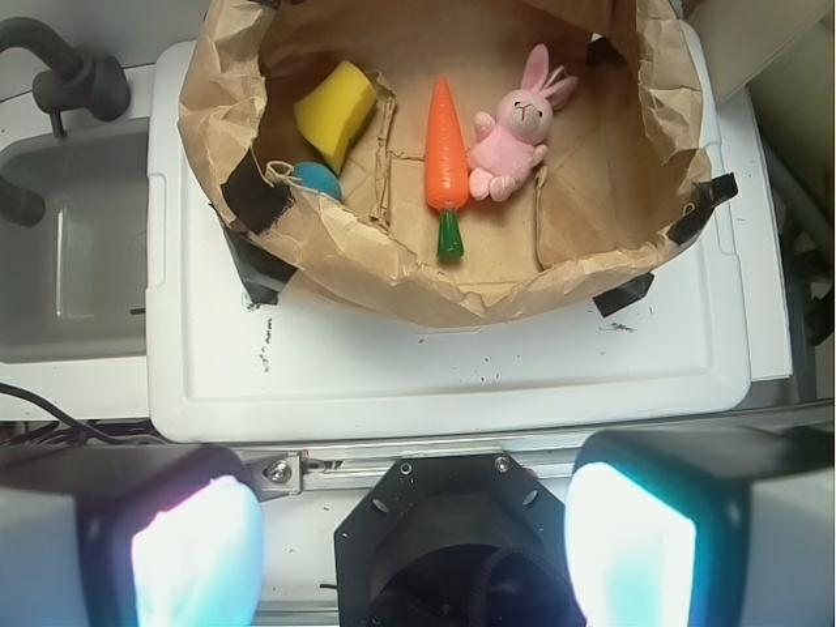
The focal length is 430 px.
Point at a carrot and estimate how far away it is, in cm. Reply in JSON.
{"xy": [446, 144], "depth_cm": 27.9}
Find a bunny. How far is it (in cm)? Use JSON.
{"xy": [516, 135], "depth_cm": 26.6}
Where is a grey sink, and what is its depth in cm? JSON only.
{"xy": [65, 261], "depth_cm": 33.6}
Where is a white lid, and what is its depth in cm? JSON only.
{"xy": [457, 358], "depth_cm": 28.5}
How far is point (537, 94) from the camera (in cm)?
26.8
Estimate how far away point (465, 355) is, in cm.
28.5
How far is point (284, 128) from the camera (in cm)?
30.0
